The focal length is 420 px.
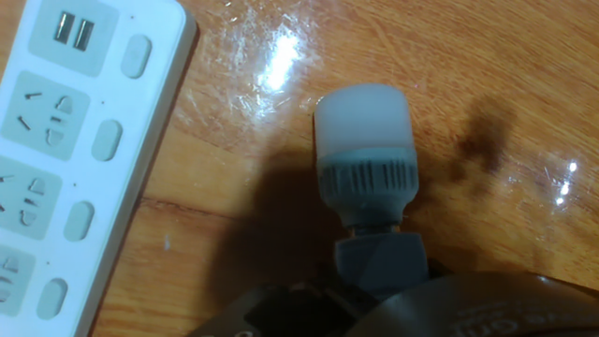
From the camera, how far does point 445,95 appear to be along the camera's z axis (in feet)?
0.787

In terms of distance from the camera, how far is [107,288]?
243mm

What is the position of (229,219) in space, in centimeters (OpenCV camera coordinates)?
(-4.3, 2.8, 24.2)

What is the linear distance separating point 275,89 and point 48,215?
0.425 ft

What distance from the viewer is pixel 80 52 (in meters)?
0.195

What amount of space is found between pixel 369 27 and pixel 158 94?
0.117 metres

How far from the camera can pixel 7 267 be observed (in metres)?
0.207

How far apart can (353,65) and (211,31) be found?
0.079 m

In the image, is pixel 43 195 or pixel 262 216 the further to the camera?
pixel 262 216

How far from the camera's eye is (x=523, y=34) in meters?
0.238

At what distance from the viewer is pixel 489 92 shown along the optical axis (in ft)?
0.792

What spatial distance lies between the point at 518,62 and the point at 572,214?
9.7 cm

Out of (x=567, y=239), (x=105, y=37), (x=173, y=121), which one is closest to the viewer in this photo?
(x=105, y=37)

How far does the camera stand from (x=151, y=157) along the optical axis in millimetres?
226

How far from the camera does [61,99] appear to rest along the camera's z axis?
0.649ft

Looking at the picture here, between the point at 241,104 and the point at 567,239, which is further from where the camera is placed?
the point at 567,239

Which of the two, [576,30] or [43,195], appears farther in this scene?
[576,30]

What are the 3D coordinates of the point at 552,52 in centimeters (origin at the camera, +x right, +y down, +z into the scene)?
(14.0, -6.6, 24.1)

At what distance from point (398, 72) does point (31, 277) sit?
217 mm

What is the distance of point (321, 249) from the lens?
0.812 feet

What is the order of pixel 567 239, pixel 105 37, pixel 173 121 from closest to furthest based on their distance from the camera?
1. pixel 105 37
2. pixel 173 121
3. pixel 567 239

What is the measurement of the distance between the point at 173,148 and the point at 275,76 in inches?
2.72

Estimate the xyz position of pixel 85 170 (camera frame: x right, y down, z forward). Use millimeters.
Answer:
(-105, 0, 203)
